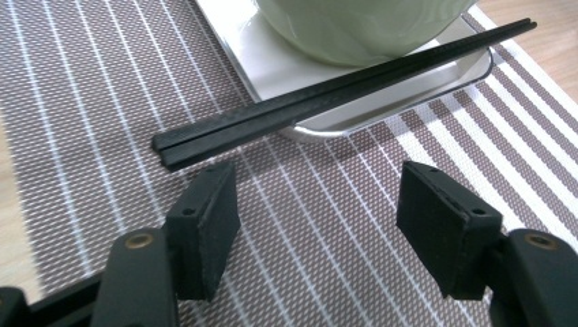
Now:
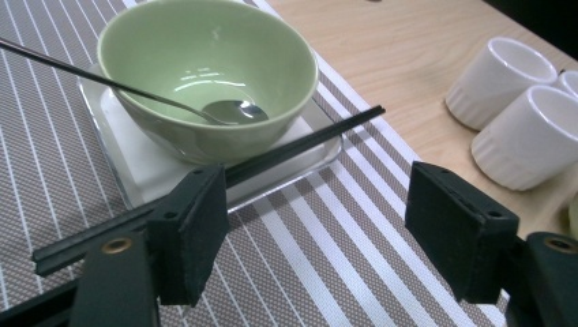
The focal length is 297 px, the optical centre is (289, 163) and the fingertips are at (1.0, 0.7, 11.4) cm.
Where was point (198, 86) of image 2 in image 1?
out of view
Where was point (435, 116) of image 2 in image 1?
[573, 46]
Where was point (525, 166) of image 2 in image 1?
out of view
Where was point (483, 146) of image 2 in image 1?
out of view
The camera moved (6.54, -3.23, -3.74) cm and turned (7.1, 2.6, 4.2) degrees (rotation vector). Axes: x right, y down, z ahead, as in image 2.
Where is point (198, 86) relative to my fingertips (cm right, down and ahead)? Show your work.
Same point in image 1: out of view, so can't triangulate
Depth by eye ≈ 22.4 cm
Right of the camera = (x - centre x) · depth / focal length = (198 - 289) · 22.4 / 297 = -6.9 cm
Down from the camera = (y - centre y) · depth / focal length = (86 - 163) · 22.4 / 297 = -5.8 cm
Offset = (right, down, depth) - fingertips = (-6.9, -5.8, 22.4) - (1.0, 0.7, 11.4) = (-7.9, -6.5, 11.0) cm
Is that point where the fingertips would close? no
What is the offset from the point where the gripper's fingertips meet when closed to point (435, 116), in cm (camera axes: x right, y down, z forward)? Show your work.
Same point in image 1: (573, 46)
Lens distortion: small
Corrected for the turn = (573, 46) rotated by (-7.1, -2.6, -4.2) degrees = (530, 72)
Parallax in x = 530 - 435 = 95 px
Pixels from centre = 530 - 289 = 241 px
Depth = (focal length · move right - pixels from centre · move ahead) / parallax = (297 · 6.54 - 241 · (-3.74)) / 95 = (1942.38 - (-901.34)) / 95 = 2843.72 / 95 = 29.9 cm
Right of the camera = (x - centre x) · depth / focal length = (435 - 289) · 29.9 / 297 = 14.7 cm
Down from the camera = (y - centre y) · depth / focal length = (116 - 163) · 29.9 / 297 = -4.7 cm
Offset = (right, down, depth) - fingertips = (14.7, -4.7, 29.9) - (1.0, 0.7, 11.4) = (13.7, -5.4, 18.5) cm
Is that point where the fingertips would close? no
